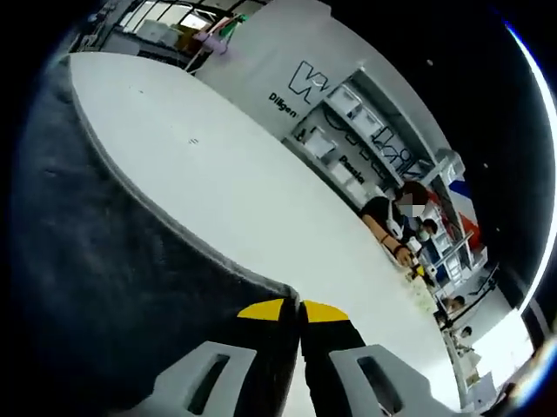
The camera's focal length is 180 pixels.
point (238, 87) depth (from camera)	1977 millimetres.
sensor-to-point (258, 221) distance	233 millimetres.
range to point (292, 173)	533 millimetres.
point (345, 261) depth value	355 millimetres.
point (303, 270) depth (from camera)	227 millimetres.
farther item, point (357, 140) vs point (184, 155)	Point (357, 140).
